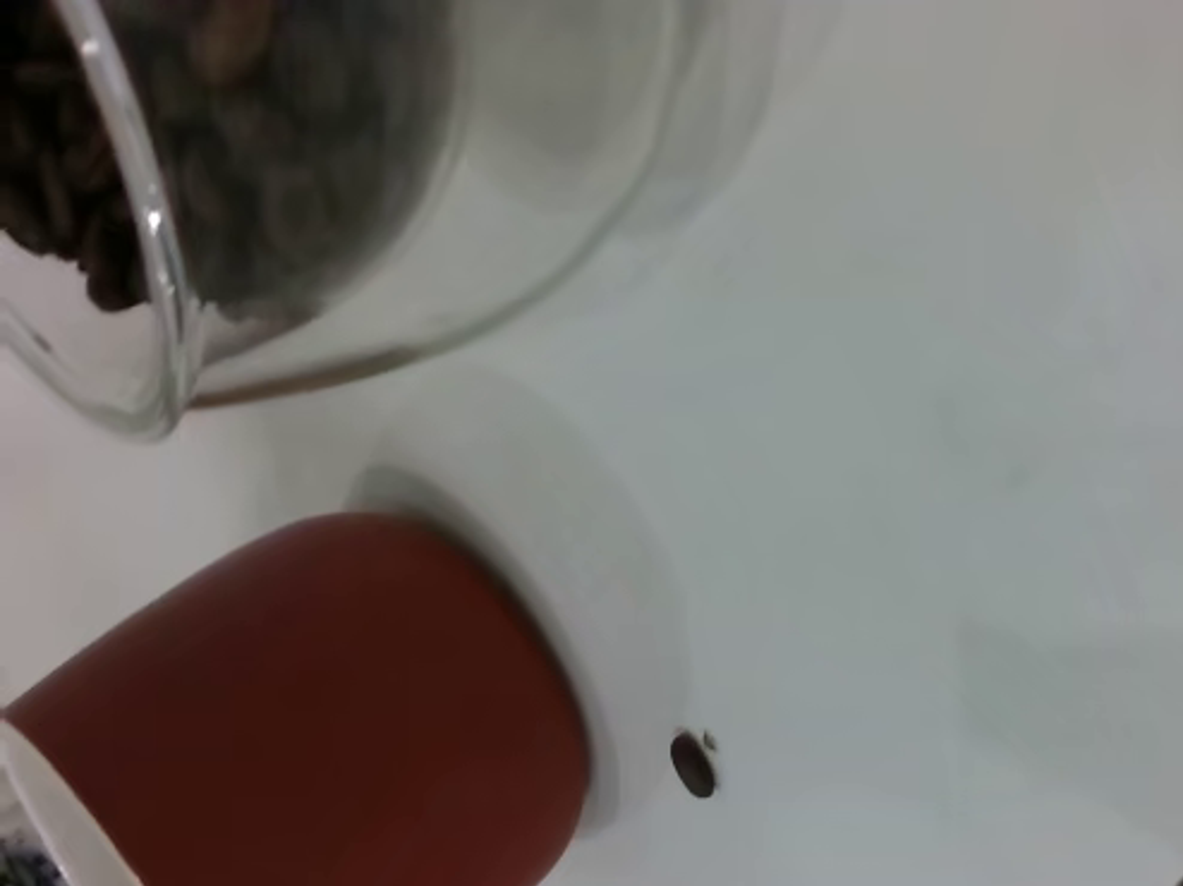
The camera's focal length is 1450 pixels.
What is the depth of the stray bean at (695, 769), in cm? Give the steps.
Actual size ≈ 1.4 cm
Edges: (678, 735), (708, 795)
Size in the image = √((708 − 678)² + (795 − 735)²) = 67 px
Distance = focal length × actual size / size in the image = 1450 × 1.4 / 67 = 30.3 cm
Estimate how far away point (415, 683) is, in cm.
27.8
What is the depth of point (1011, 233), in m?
0.168
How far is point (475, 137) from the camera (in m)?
0.232
